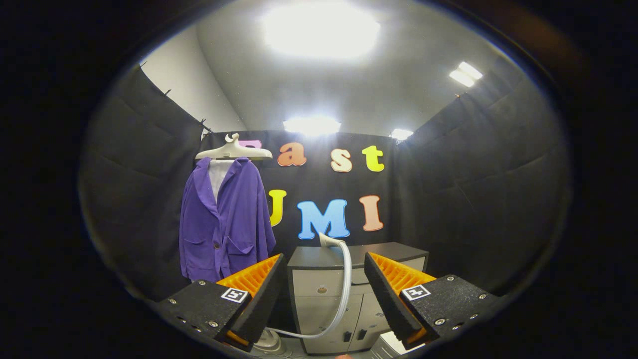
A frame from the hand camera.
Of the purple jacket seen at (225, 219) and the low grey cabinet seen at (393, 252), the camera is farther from the low grey cabinet.
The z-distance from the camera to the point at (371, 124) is 315.5 centimeters.
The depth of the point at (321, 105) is 267.0 centimeters.
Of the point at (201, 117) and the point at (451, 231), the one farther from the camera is the point at (201, 117).
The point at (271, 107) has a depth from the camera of 271.3 centimeters.
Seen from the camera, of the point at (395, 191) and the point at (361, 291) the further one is the point at (395, 191).
